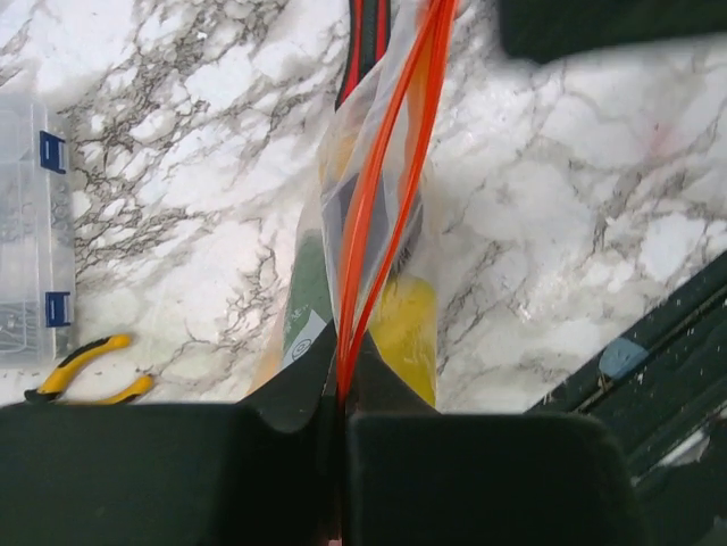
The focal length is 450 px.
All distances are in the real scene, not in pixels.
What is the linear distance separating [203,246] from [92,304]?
4.13 inches

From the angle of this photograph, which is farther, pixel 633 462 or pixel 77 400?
pixel 77 400

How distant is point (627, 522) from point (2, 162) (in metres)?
0.424

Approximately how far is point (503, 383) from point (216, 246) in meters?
0.252

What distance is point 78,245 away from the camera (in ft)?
1.192

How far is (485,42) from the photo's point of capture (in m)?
0.349

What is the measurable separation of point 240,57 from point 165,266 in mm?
180

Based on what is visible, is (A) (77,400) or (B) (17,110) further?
(A) (77,400)

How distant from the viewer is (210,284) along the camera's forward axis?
0.357m

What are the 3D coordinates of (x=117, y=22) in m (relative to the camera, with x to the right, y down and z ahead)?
(-0.206, -0.212, 0.364)

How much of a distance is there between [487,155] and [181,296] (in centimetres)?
26.9

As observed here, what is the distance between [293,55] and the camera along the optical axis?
1.170ft

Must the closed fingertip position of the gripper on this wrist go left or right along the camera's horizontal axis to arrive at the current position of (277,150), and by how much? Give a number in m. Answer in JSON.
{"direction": "left", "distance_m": 0.065}

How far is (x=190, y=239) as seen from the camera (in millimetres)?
359

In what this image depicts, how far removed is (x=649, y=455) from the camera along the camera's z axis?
0.338 m

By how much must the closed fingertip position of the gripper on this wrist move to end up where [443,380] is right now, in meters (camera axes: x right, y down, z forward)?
(0.067, 0.061, 0.199)

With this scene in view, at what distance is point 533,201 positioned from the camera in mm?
346

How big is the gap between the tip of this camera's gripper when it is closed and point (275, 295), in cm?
21.6

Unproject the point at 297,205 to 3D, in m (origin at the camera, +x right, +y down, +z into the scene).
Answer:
(-0.055, -0.058, 0.355)

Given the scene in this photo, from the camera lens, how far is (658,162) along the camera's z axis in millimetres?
342

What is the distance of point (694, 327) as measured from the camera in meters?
0.342

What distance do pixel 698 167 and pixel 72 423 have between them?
16.78 inches

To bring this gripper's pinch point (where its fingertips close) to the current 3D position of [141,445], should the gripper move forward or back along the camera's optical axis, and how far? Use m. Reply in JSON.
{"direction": "back", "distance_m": 0.118}

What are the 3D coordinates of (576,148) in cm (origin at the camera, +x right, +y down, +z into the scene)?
(16.4, -10.1, 34.5)
